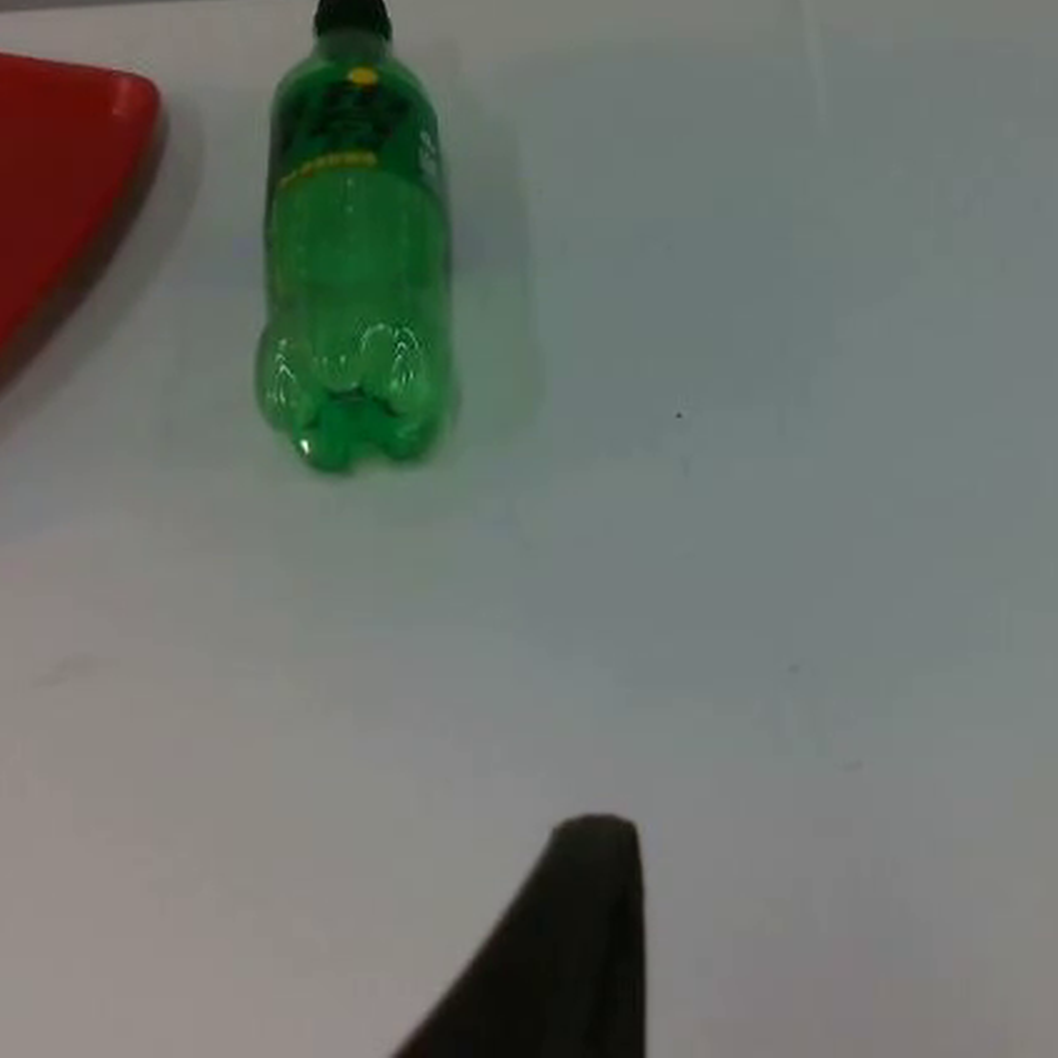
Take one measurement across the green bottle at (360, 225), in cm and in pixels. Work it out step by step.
Physical size ≈ 6.1 cm
Endpoints: (266, 228), (446, 223)
Size in the image = √((446 − 266)² + (228 − 223)²) = 180 px
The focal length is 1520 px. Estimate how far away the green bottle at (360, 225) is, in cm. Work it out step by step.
Depth = focal length × physical size ÷ size in the image = 1520 × 6.1 ÷ 180 = 51.5 cm
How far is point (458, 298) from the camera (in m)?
0.571
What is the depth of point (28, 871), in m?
0.425
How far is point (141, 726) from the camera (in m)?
0.455
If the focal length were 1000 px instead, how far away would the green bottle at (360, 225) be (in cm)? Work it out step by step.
Depth = focal length × physical size ÷ size in the image = 1000 × 6.1 ÷ 180 = 33.9 cm
